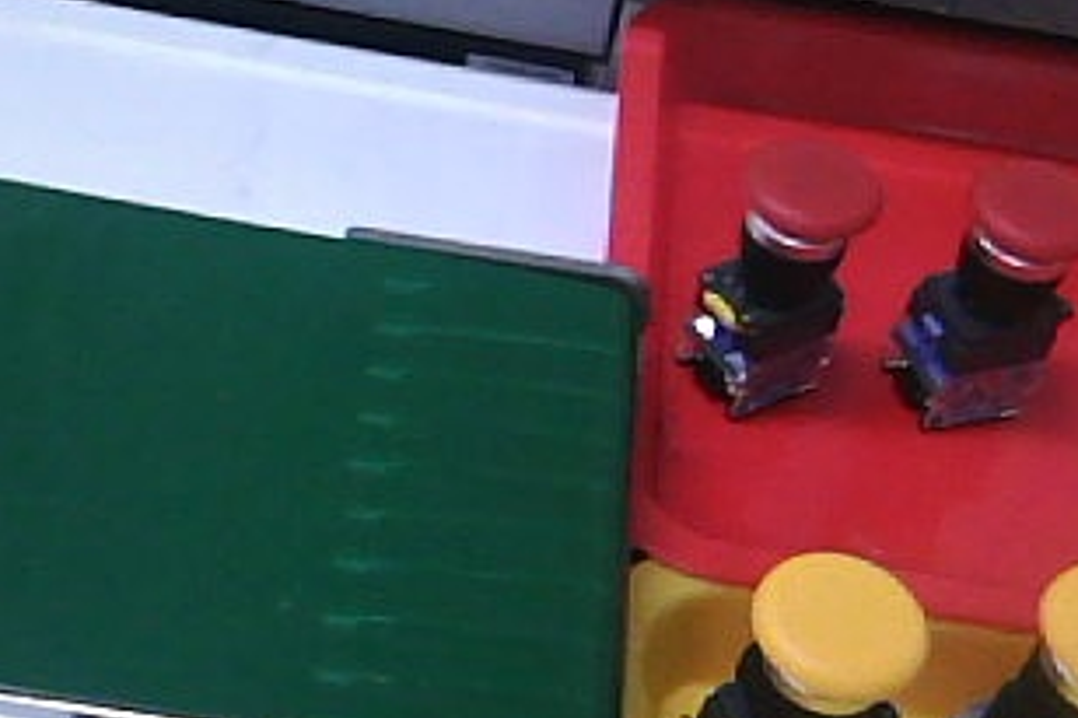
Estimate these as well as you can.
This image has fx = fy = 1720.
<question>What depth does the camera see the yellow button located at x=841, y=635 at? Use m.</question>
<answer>0.361</answer>
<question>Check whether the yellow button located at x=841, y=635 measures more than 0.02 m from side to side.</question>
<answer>yep</answer>
